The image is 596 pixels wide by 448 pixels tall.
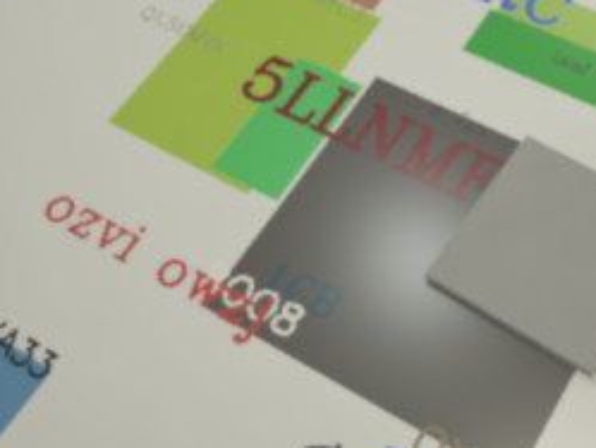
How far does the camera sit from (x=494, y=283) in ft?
1.180

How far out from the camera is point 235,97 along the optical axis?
0.440 meters

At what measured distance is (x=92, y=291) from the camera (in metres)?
0.409

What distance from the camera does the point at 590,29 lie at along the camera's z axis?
413 millimetres

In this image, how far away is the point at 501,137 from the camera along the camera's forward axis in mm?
397

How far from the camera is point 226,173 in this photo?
421 mm

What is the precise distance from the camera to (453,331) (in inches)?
14.19
